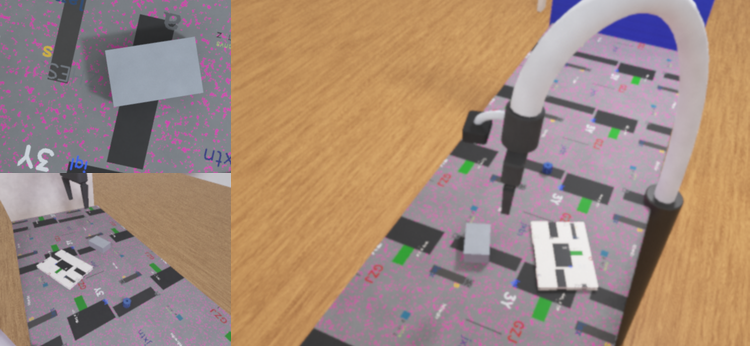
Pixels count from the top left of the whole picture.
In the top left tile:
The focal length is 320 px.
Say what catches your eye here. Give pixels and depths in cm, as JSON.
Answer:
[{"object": "block", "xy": [154, 71], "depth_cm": 29.5}]

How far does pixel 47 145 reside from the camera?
1.090ft

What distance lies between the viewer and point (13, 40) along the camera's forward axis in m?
0.328

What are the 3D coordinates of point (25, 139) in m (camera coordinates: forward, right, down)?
(0.333, -0.090, 0.053)

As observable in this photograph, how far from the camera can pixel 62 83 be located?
1.076 ft

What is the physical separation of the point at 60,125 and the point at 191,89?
0.446 ft

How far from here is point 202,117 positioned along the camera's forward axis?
0.324m

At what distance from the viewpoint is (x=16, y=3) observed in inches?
12.82

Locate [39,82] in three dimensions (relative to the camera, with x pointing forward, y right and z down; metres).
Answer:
(0.329, -0.076, -0.004)

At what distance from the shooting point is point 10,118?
332mm

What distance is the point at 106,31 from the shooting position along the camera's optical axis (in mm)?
323

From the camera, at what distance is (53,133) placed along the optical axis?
331 millimetres
